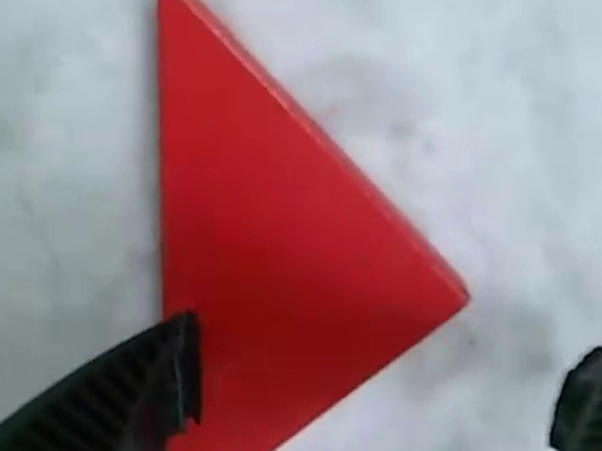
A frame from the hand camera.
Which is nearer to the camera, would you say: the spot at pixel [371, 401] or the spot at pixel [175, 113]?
the spot at pixel [175, 113]
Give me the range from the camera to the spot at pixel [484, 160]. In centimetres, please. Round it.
12 cm
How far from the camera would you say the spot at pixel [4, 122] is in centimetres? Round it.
12 cm
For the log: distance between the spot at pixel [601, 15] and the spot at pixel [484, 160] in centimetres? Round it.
3 cm
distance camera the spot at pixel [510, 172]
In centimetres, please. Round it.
12 cm
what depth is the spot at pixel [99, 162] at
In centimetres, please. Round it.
12 cm
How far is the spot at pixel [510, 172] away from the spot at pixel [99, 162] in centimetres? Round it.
7 cm
